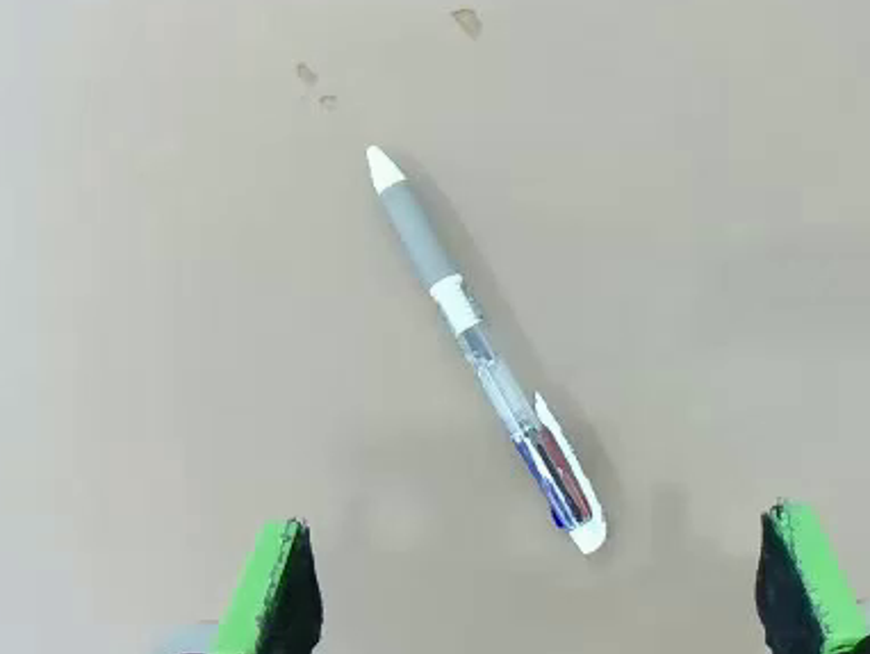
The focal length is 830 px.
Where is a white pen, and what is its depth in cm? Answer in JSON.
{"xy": [477, 352], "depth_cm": 24.2}
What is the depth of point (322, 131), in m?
0.265
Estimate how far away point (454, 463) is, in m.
0.247
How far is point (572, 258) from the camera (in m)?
0.249
